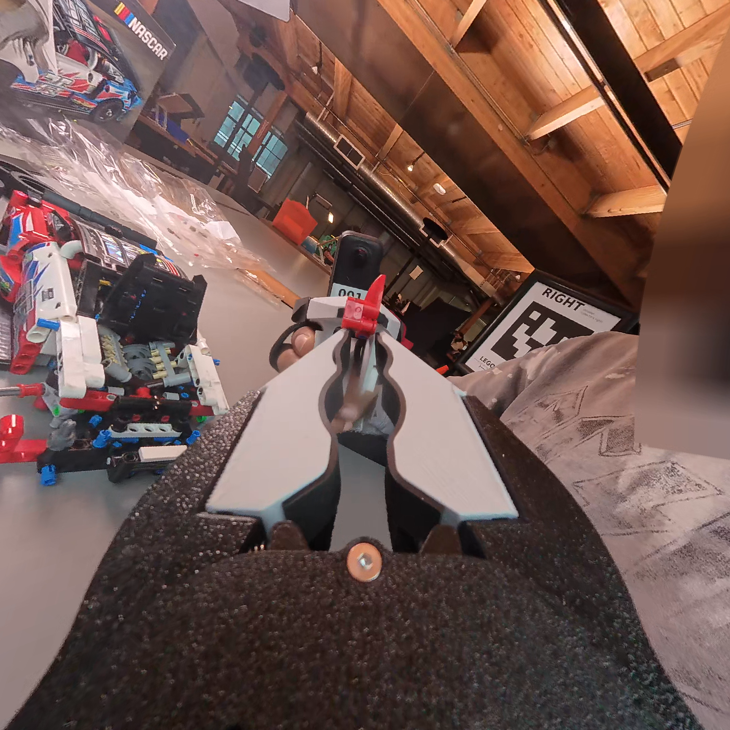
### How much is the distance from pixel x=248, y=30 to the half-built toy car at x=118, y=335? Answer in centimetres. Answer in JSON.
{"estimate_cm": 657.1}

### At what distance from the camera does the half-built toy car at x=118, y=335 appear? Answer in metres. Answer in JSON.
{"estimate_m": 0.211}

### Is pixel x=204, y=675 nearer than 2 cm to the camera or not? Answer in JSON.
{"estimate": false}

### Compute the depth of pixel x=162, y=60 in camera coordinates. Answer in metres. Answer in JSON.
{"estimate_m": 0.513}

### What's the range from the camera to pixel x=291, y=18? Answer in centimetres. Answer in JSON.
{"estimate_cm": 451.2}

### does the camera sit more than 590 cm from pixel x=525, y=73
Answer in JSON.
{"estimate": false}

